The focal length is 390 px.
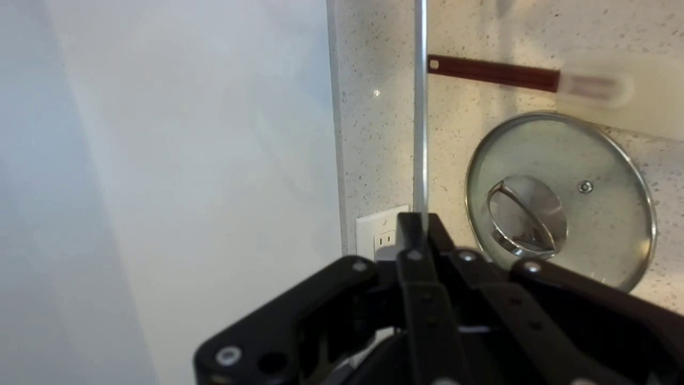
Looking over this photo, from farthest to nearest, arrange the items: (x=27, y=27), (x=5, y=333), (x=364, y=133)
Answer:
(x=364, y=133) → (x=5, y=333) → (x=27, y=27)

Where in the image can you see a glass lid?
(598, 230)

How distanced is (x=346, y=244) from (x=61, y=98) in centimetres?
32.4

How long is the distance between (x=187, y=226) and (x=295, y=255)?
0.132m

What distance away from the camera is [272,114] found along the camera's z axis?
0.402 metres

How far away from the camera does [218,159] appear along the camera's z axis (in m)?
0.385

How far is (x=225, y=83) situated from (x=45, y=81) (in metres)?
0.136

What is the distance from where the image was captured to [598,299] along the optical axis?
104 mm

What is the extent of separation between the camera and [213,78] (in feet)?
1.187

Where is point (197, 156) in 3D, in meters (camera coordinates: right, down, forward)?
(-0.140, -0.035, 0.373)

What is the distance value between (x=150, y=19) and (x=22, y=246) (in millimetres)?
213

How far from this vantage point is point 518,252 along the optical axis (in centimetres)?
35.0

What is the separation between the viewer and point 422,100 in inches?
5.85

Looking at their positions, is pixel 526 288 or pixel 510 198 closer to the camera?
pixel 526 288

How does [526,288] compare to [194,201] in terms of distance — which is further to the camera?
[194,201]

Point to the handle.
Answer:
(420, 118)

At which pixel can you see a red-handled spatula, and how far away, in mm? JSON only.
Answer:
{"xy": [497, 73], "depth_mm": 340}

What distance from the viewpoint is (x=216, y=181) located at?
389mm

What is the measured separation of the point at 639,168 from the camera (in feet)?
0.884

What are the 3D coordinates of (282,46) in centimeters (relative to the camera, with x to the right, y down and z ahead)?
(-6.2, -14.7, 39.1)

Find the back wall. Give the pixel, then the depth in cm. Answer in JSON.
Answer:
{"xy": [214, 160], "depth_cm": 38.3}
